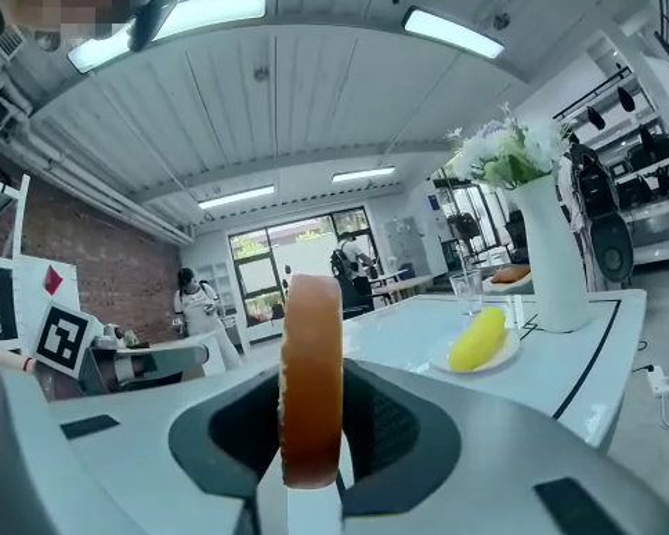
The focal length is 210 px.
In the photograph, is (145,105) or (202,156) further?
(202,156)

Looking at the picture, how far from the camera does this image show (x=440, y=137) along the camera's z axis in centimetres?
339.4

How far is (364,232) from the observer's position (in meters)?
4.999

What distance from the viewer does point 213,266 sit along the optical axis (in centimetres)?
409.8

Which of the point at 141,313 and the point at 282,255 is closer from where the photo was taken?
the point at 141,313

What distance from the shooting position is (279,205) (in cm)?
461.7

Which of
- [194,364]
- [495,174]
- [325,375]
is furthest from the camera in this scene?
[495,174]

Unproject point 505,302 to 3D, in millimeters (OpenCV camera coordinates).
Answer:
(446, 93, 467)

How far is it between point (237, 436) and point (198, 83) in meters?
2.406

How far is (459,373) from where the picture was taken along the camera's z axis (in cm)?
27.8

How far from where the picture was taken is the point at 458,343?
31.0cm

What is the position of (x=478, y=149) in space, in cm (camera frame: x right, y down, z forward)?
(22.8, -17.8, 26.5)

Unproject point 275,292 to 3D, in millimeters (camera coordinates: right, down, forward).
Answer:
(-1334, 578, 4616)

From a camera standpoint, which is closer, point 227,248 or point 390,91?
point 390,91

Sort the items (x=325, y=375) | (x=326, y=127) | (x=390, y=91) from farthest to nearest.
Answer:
(x=326, y=127)
(x=390, y=91)
(x=325, y=375)

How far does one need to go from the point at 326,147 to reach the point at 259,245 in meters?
2.674

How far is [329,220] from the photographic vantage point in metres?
4.975

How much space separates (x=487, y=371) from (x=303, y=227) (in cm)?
480.2

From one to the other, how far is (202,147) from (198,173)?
1.916 feet

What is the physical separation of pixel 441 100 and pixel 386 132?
3.156ft

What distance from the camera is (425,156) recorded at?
4.060 meters

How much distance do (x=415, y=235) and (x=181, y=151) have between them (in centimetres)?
489.3

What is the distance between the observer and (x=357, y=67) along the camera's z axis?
1.627 meters
